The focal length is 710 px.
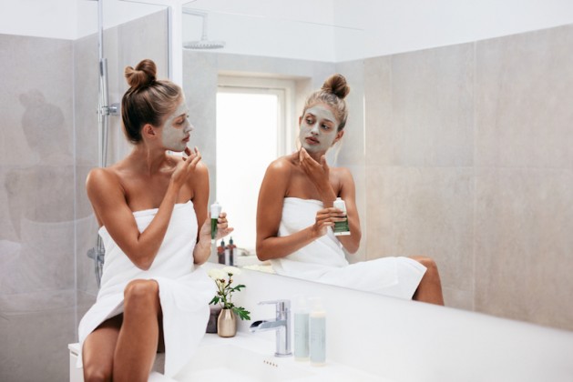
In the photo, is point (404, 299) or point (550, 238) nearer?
point (550, 238)

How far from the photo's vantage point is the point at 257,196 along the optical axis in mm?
2279

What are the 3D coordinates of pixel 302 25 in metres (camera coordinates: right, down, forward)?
(0.05, -0.48, 2.05)

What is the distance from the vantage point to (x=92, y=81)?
2736mm

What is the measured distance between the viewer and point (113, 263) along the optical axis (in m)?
2.19

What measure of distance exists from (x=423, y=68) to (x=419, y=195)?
0.30m

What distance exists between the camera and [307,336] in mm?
1988

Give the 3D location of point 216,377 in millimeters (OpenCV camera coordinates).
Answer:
(-210, 561, 2131)

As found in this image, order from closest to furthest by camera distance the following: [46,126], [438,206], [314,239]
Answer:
1. [438,206]
2. [314,239]
3. [46,126]

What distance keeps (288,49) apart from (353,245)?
63 centimetres

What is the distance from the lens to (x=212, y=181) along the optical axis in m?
2.43

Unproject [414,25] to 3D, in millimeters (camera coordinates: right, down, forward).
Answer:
(309, -398, 1713)

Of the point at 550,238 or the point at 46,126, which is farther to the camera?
the point at 46,126

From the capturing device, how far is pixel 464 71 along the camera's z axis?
158 cm

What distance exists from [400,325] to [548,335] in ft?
1.39

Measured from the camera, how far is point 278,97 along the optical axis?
6.94 feet

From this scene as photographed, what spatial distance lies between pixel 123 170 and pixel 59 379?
1.08 m

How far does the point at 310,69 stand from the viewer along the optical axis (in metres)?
2.01

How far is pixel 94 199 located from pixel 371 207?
0.86 metres

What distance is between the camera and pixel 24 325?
109 inches

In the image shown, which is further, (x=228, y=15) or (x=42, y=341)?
(x=42, y=341)

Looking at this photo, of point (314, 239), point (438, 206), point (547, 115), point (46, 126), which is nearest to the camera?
point (547, 115)

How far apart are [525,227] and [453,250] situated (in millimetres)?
206
